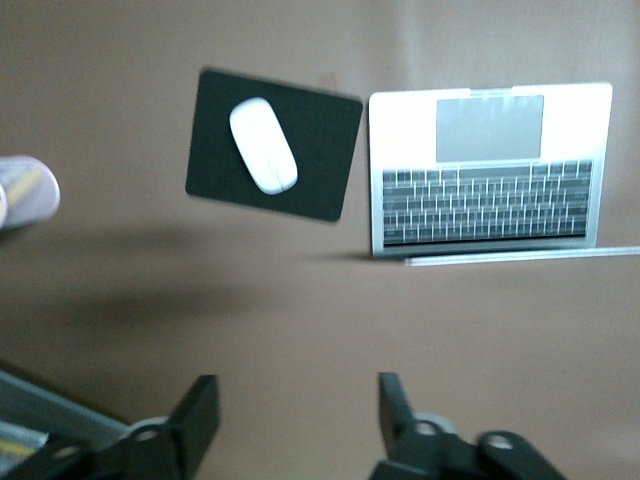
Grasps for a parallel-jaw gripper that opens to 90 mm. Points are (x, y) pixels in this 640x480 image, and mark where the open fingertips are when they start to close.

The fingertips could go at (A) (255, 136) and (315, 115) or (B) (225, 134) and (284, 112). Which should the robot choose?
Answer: B

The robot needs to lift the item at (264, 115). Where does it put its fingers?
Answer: [[236, 159], [293, 135]]

